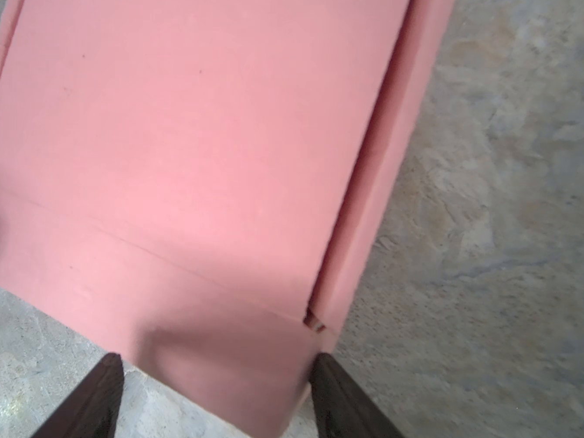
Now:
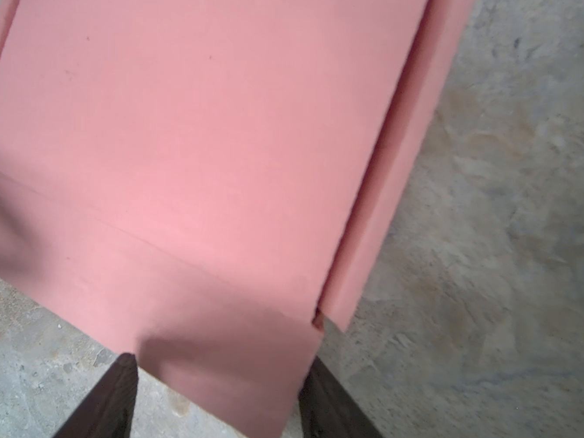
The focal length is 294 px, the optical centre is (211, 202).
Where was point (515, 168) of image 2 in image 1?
[496, 71]
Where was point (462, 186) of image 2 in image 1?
[443, 94]
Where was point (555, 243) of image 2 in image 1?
[533, 140]
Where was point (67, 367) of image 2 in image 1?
hidden
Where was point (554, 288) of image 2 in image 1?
[531, 183]
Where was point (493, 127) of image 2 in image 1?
[474, 35]
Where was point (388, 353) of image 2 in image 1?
[372, 255]
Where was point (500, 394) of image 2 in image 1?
[477, 285]
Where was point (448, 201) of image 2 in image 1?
[430, 109]
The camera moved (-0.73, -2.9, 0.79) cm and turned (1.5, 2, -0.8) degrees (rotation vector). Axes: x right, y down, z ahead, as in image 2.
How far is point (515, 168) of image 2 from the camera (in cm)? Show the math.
Match in image 1: (496, 71)
Lens distortion: small, but non-square pixels can throw off triangulation
Depth by eye ≈ 10.5 cm
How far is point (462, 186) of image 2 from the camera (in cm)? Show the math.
Match in image 1: (443, 94)
Lens distortion: small, but non-square pixels can throw off triangulation
Depth by eye ≈ 10.9 cm
